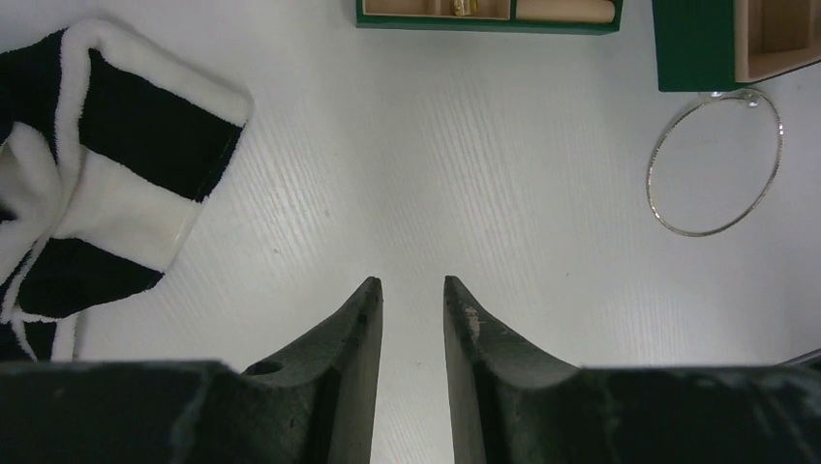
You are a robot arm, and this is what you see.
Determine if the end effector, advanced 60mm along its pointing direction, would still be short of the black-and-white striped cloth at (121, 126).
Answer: Yep
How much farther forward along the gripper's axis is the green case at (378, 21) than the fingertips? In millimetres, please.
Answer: 160mm
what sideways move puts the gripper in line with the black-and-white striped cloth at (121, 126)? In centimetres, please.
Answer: 16.3cm left
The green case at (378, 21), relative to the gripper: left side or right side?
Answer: Left
